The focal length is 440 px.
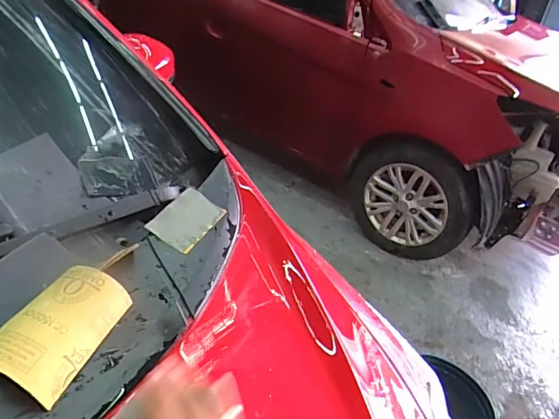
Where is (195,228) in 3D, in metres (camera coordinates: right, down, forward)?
(-0.126, 0.028, 0.657)

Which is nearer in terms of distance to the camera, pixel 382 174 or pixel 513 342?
pixel 513 342

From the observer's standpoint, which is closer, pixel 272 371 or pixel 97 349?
pixel 97 349

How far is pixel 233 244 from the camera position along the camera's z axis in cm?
66.8

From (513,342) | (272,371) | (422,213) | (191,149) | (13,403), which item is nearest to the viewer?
(13,403)

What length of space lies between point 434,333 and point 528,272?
0.841 meters

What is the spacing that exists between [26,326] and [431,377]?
607 millimetres

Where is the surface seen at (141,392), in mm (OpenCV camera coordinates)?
(-140, 185, 442)

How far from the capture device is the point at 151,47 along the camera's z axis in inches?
51.83

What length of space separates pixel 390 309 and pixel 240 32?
1.762 meters

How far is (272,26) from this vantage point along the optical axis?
2516mm

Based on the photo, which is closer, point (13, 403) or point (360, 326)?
point (13, 403)

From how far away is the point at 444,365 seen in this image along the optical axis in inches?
52.72

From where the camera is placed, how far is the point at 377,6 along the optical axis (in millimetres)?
2184

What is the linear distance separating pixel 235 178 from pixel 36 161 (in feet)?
1.013

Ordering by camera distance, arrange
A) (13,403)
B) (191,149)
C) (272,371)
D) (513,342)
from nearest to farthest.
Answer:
(13,403) → (272,371) → (191,149) → (513,342)

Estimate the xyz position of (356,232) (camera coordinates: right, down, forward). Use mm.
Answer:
(432, 128, 2470)

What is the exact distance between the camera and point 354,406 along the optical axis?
0.569 m

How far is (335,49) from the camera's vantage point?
94.03 inches

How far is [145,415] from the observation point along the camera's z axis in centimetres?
41.9

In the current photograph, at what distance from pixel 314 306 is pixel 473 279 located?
1.905m

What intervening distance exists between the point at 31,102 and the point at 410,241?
1912mm

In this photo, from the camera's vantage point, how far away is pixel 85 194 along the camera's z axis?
0.663 m
